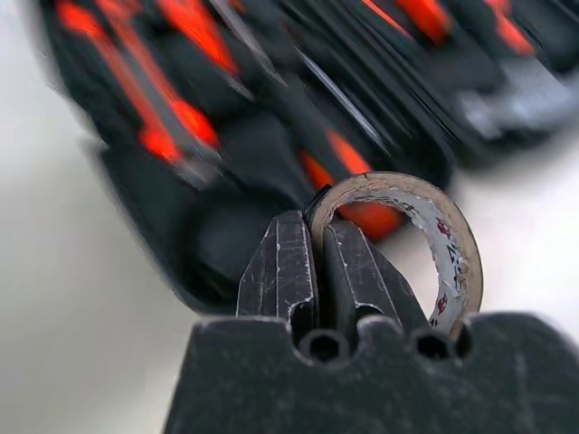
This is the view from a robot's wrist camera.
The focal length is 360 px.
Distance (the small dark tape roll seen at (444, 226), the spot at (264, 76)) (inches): 5.1
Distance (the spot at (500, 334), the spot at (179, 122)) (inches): 6.2
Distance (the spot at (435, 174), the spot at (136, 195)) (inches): 5.4
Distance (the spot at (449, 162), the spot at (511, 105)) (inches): 2.3
